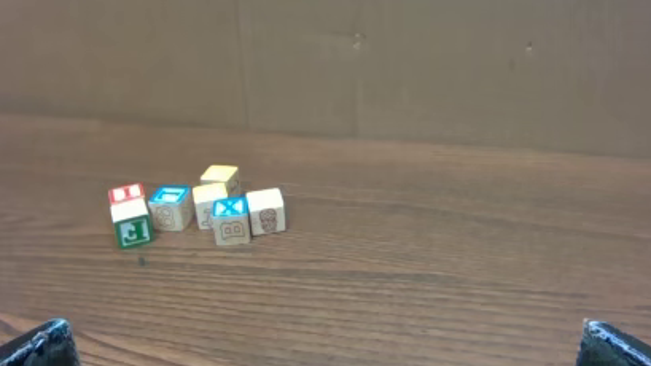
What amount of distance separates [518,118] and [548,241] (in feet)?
0.630

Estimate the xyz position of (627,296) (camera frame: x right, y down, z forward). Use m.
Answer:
(0.218, 0.082, 0.375)

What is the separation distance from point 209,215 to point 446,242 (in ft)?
0.689

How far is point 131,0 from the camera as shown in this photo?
0.662 m

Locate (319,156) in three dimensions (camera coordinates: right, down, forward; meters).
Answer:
(-0.007, -0.031, 0.605)

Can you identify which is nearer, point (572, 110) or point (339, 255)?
point (339, 255)

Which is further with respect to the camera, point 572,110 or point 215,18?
point 215,18

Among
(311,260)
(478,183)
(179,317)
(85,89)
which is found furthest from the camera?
(85,89)

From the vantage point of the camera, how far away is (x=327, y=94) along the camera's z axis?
637mm

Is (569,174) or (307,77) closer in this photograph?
(569,174)

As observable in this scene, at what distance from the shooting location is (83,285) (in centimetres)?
41.3

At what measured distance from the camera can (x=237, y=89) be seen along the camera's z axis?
0.673 metres

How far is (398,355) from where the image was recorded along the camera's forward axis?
0.336 m

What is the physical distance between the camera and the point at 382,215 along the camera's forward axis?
0.485 meters

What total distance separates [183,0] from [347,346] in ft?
1.594

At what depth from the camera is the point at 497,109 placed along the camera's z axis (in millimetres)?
584

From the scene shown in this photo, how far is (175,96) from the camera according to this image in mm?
707

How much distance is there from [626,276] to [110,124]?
0.657 metres

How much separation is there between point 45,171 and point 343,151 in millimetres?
354

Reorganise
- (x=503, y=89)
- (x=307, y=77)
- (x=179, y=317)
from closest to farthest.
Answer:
(x=179, y=317) < (x=503, y=89) < (x=307, y=77)

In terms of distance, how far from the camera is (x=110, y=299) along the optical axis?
15.59 inches

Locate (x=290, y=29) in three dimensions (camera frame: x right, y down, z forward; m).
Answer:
(-0.042, -0.185, 0.613)

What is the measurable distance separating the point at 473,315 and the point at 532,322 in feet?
0.128
